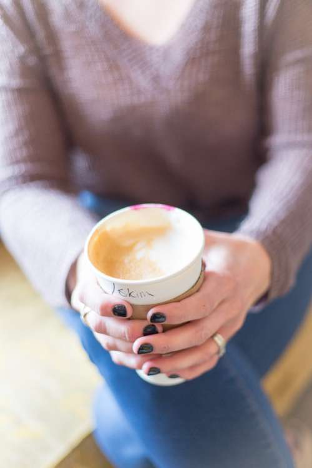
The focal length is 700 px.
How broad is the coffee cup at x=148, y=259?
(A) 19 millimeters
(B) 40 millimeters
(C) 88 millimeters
C
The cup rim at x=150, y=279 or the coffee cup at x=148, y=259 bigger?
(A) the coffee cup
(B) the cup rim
A
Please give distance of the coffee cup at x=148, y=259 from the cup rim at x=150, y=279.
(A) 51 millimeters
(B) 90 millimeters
A
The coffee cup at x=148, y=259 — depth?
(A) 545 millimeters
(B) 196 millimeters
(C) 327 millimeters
A
